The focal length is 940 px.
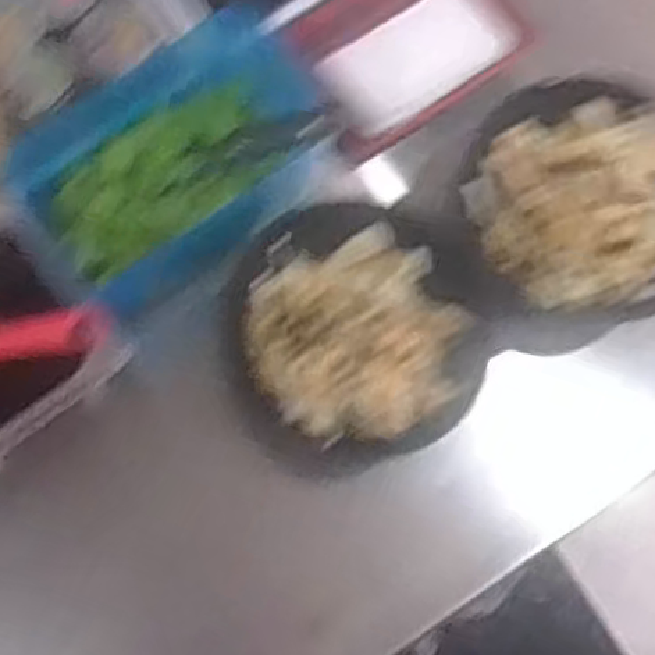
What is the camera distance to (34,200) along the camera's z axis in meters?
0.65

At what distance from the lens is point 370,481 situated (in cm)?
68.8

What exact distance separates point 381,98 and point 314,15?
3.20 inches

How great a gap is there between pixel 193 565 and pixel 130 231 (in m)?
0.25

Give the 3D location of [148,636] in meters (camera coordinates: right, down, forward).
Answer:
(-0.131, 0.225, 0.663)

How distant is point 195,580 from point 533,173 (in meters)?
0.38

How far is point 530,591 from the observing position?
1409mm

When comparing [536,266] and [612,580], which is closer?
[536,266]

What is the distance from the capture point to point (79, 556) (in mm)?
672

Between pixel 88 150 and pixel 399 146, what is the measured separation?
9.87 inches

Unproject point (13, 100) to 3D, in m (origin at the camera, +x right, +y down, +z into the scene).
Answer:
(-0.227, -0.164, 0.661)

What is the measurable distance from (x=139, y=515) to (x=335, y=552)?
14.8 cm

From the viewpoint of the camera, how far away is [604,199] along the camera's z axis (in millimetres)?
681

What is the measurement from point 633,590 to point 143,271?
3.840 ft

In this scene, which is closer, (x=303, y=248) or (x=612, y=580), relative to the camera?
(x=303, y=248)

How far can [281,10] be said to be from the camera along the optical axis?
0.72m

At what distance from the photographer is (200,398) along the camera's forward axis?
698 mm

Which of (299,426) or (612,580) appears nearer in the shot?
(299,426)

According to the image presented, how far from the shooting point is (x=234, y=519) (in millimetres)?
685

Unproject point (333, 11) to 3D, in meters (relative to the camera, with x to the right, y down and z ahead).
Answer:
(0.002, -0.244, 0.741)

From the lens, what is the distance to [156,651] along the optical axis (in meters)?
0.66
